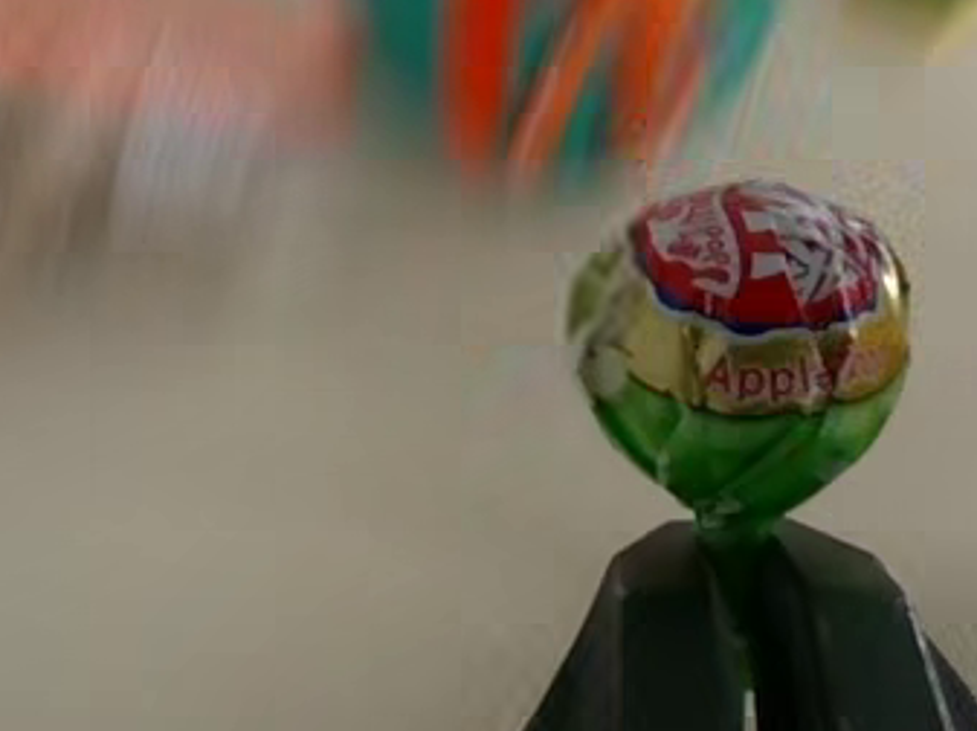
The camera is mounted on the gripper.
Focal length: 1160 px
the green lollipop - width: 2.7 cm
